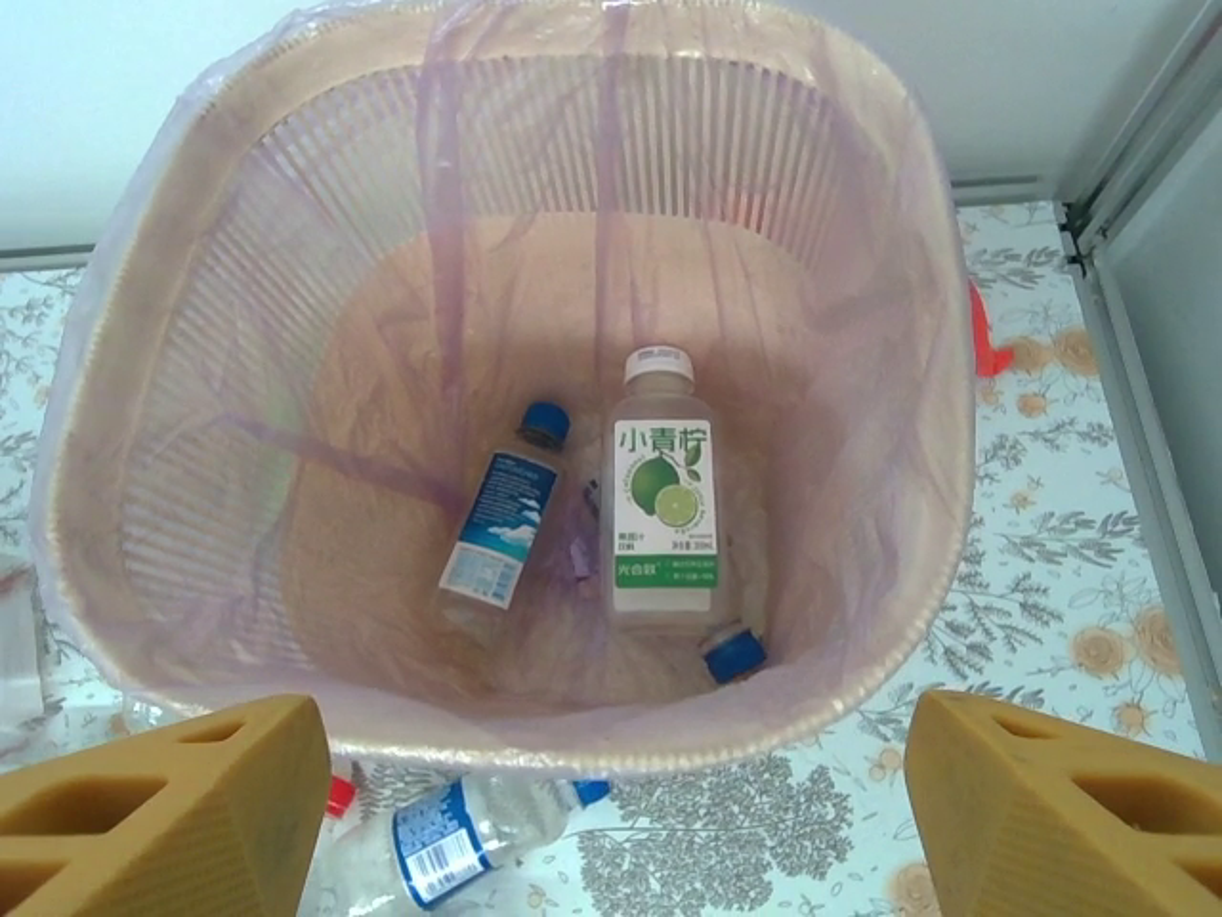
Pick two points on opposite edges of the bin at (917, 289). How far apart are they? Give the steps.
Real size ≈ 25.3 cm
Edge pixels: (54, 388), (972, 388)
Apparent size = 972 - 54 = 918 px
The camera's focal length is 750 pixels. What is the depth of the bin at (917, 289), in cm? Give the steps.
Depth = focal length * real size / apparent size = 750 * 25.3 / 918 = 20.7 cm
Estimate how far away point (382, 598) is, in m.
0.379
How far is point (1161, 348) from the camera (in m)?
0.534
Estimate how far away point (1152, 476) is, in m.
0.478
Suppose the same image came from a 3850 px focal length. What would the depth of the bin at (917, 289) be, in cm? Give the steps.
Depth = focal length * real size / apparent size = 3850 * 25.3 / 918 = 106.1 cm
